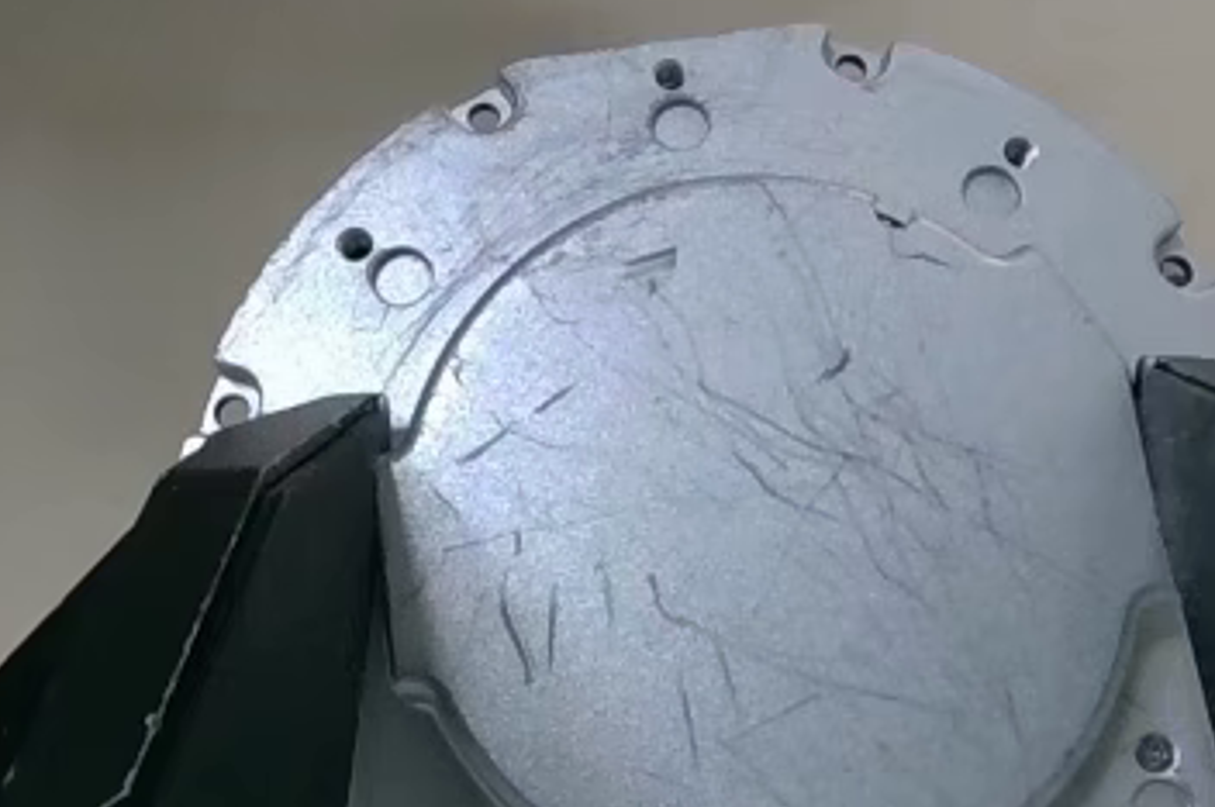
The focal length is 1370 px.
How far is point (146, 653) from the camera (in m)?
0.066
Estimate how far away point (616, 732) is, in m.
0.091
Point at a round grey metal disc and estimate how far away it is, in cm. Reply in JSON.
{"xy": [754, 336], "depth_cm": 10.1}
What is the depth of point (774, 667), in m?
0.092
